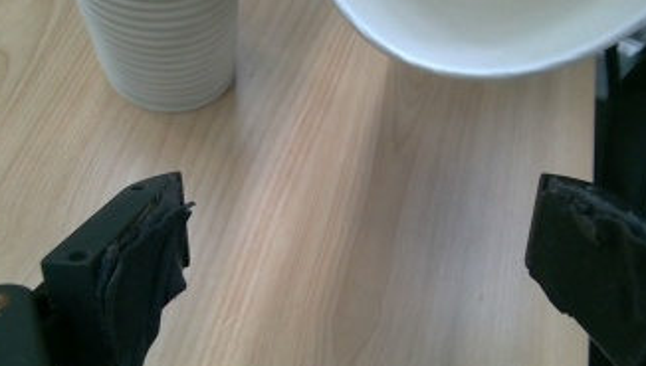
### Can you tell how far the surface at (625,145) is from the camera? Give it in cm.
About 29.3 centimetres.

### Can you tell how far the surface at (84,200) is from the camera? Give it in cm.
About 20.5 centimetres.

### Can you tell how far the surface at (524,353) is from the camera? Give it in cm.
About 22.0 centimetres.

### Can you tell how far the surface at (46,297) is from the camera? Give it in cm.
About 6.7 centimetres.

